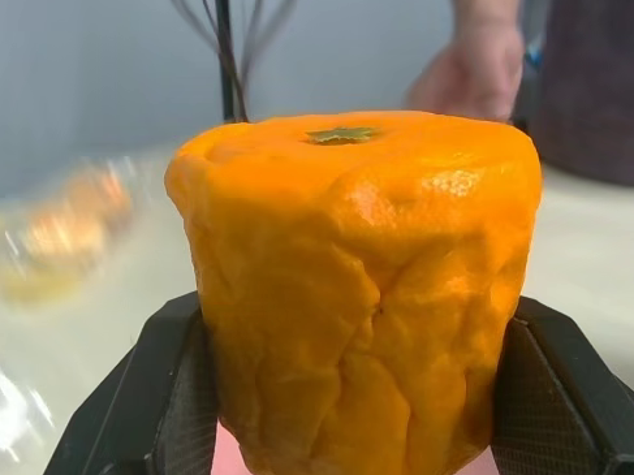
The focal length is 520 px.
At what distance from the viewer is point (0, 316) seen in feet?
1.126

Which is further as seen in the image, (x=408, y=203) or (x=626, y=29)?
(x=626, y=29)

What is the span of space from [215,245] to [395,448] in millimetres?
39

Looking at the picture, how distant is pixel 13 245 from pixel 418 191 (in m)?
0.424

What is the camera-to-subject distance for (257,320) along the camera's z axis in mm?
71

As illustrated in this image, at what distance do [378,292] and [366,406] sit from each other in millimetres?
18

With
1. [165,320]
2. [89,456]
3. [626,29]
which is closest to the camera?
[89,456]

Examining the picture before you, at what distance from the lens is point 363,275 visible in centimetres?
6.5

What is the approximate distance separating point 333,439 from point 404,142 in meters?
0.044

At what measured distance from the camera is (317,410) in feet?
0.241

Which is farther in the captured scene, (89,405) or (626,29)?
(626,29)

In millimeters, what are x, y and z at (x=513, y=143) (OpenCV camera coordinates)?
(28, -13, 75)

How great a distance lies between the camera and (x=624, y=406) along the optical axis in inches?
2.50

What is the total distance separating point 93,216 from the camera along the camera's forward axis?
42.6 centimetres

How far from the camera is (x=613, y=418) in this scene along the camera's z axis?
0.062 meters

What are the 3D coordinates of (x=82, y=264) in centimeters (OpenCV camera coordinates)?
(-18.8, 2.2, 40.6)

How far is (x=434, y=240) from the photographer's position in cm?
6.5

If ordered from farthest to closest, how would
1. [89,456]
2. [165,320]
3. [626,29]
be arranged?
[626,29]
[165,320]
[89,456]

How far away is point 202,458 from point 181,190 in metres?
0.040

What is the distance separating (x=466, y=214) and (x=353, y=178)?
15mm

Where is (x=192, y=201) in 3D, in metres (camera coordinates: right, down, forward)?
(-0.018, -0.005, 0.074)

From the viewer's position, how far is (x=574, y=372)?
2.67 inches
